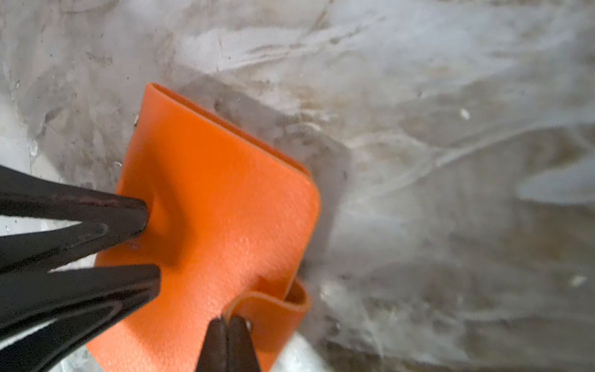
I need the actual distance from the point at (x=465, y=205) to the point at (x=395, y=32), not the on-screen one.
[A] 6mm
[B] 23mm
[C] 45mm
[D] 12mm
C
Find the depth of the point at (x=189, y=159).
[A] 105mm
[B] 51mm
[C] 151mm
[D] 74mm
A
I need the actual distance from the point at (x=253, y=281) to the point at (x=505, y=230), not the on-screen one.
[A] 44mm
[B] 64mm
B
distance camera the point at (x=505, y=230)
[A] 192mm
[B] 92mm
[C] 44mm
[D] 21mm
B
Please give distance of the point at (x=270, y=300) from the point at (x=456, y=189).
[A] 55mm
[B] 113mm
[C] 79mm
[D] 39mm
A
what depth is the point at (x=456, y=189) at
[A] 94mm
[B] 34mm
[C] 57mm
A
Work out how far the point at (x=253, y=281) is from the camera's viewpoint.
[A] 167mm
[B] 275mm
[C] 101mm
C
